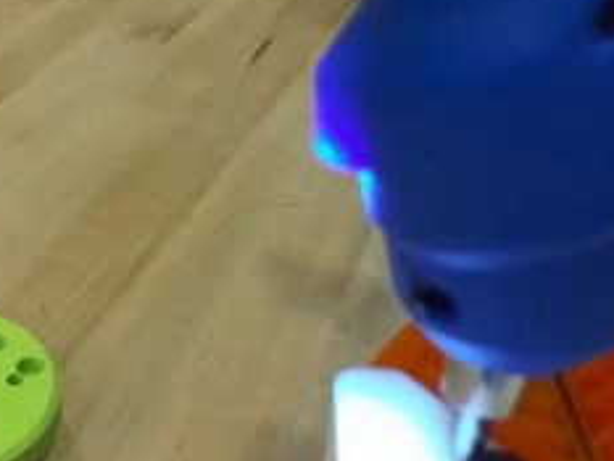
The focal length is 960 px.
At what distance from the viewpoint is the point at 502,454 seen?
0.098 m

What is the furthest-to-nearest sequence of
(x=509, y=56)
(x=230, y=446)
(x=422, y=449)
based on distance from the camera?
(x=230, y=446) → (x=422, y=449) → (x=509, y=56)

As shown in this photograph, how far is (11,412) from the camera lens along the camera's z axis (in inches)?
13.19

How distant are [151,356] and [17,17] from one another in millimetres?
322

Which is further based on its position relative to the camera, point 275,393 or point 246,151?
point 246,151

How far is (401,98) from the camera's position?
86 millimetres

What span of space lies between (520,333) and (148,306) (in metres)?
0.341

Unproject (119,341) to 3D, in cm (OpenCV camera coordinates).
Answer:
(-7.9, 4.7, 40.1)

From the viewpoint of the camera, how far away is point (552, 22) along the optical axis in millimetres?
77

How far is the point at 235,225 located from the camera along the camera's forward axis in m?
0.480

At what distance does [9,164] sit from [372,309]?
20.0 centimetres

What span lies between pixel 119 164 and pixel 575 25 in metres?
0.446

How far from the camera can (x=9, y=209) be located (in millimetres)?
458

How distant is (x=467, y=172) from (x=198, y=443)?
11.65 inches

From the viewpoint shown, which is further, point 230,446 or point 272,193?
point 272,193

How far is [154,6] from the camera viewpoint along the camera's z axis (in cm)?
67.3

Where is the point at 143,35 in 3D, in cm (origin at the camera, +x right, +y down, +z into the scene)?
(-10.8, -12.8, 63.5)

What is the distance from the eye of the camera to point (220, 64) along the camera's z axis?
24.39 inches

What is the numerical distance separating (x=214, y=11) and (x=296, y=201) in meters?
0.237

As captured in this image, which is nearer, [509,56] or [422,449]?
[509,56]

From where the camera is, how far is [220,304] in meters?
0.431

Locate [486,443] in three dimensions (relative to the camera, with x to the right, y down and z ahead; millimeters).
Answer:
(19, 22, 100)

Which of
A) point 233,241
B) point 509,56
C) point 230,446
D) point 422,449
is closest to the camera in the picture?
point 509,56
